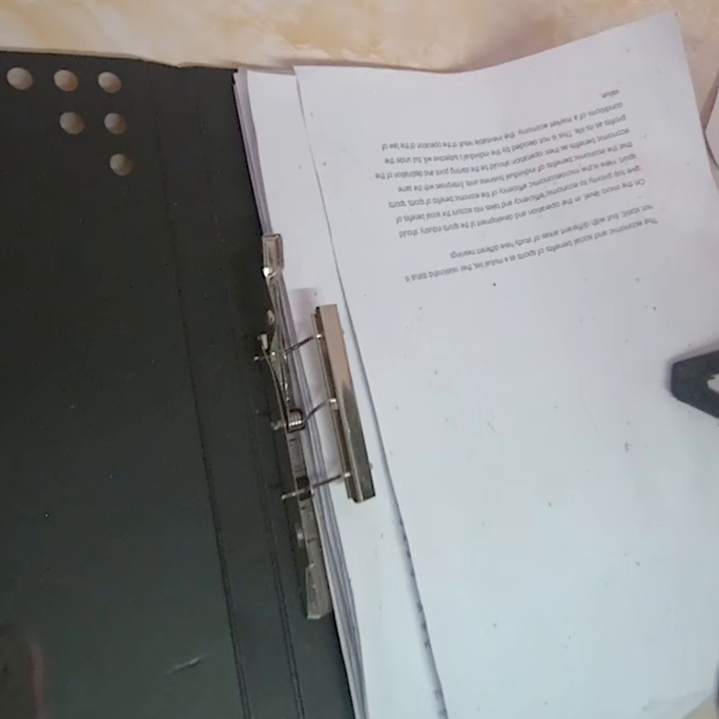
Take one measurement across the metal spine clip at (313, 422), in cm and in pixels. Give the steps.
Physical span ≈ 3.3 cm
Edge pixels: (274, 429), (360, 414)
Span in pixels = √((360 - 274)² + (429 - 414)²) = 87 px
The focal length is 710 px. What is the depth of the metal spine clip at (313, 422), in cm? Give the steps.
Depth = focal length × physical span / span in pixels = 710 × 3.3 / 87 = 26.9 cm
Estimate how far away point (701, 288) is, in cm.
39.7
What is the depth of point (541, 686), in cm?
30.8
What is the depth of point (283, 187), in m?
0.292
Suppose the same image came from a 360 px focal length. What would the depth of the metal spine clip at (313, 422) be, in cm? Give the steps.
Depth = focal length × physical span / span in pixels = 360 × 3.3 / 87 = 13.7 cm
